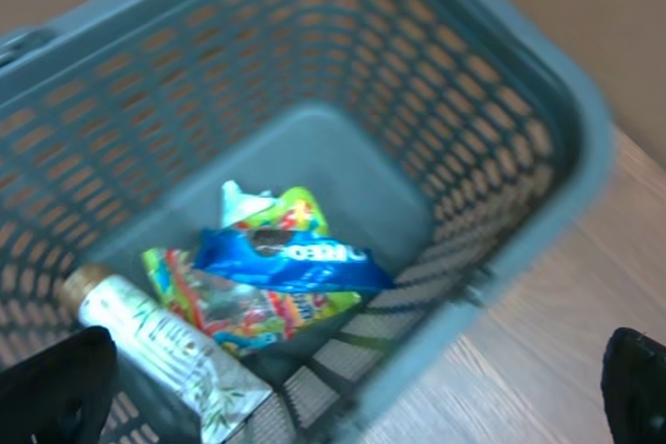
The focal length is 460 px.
- Going by the picture, should the white printed wrapper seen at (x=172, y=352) be shifted right or left to make it more off-centre?
= left
- Reading the objects left to right like words in a sentence, does the blue packet seen at (x=286, y=261) come before or after the white printed wrapper?
= after
